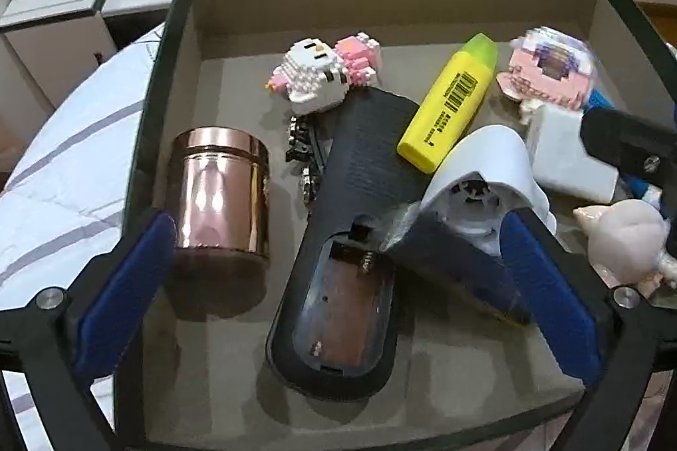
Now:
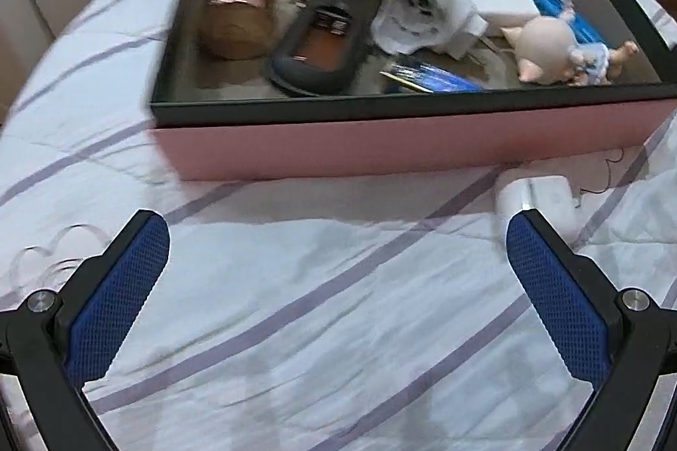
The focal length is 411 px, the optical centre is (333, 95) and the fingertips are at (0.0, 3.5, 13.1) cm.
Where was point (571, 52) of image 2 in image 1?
[660, 262]
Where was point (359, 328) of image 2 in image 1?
out of view
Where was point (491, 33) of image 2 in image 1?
[555, 207]
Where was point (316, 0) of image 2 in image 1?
[330, 206]
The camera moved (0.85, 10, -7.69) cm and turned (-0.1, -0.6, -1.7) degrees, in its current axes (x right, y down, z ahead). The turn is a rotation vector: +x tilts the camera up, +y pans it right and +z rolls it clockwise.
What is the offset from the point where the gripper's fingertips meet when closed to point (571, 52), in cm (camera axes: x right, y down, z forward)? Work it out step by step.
Same point in image 1: (660, 262)
Lens distortion: too large to triangulate
Depth ≈ 20.4 cm
Right of the camera ≈ 13.5 cm
Down from the camera ≈ -2.4 cm
From the fingertips = (right, down, depth) − fingertips = (13.5, -2.4, 20.4) − (0.0, 3.5, 13.1) = (13.5, -5.9, 7.3) cm
Between the fingers? no
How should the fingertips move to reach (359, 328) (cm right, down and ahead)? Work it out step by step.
Same point in image 1: out of view, so can't triangulate
Depth ≈ 15.3 cm
Right of the camera ≈ 1.1 cm
Down from the camera ≈ 9.8 cm
From the fingertips = (right, down, depth) − fingertips = (1.1, 9.8, 15.3) − (0.0, 3.5, 13.1) = (1.1, 6.3, 2.2) cm
Between the fingers? no
